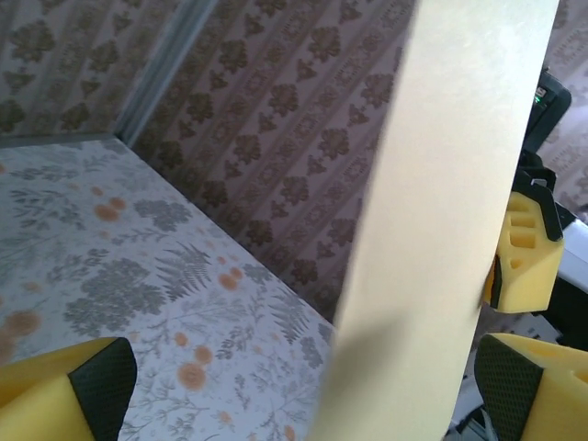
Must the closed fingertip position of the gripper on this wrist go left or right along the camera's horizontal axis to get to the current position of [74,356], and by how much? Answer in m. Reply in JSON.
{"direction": "left", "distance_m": 0.051}

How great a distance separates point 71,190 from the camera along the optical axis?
577 millimetres

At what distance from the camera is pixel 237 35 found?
743 millimetres

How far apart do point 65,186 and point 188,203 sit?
24.9cm

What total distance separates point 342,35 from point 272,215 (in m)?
0.402

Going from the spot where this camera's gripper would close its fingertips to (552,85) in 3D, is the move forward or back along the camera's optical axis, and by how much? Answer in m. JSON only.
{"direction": "forward", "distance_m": 0.143}

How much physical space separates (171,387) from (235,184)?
48.9 centimetres

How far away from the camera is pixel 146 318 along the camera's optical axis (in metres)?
0.490

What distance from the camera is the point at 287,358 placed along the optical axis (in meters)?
0.615

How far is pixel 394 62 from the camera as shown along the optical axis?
0.686m

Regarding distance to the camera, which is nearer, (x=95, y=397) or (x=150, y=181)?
(x=95, y=397)

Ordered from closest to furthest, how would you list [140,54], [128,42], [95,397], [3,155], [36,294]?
[95,397], [36,294], [3,155], [128,42], [140,54]

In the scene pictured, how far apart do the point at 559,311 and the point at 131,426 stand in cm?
51.7

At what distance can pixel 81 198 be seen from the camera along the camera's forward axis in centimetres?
57.7

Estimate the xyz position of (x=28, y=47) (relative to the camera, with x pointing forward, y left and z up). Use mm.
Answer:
(518, 393, 254)

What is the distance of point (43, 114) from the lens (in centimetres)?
62.6

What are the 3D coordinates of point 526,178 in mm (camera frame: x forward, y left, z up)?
(178, -115, 21)

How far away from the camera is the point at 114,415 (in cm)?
8.5

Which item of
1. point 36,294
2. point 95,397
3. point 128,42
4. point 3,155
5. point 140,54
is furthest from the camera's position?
point 140,54

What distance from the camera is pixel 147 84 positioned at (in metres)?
0.788

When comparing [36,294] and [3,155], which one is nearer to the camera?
[36,294]

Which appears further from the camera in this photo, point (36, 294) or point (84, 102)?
point (84, 102)

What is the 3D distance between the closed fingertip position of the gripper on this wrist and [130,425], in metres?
0.382

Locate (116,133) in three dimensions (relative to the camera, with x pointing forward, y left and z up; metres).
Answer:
(0.830, 0.423, 0.204)

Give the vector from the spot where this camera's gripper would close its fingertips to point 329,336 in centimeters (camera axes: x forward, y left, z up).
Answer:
(66.0, -6.6, -20.9)

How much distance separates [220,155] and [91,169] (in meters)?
0.271

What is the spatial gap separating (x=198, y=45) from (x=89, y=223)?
0.453 m
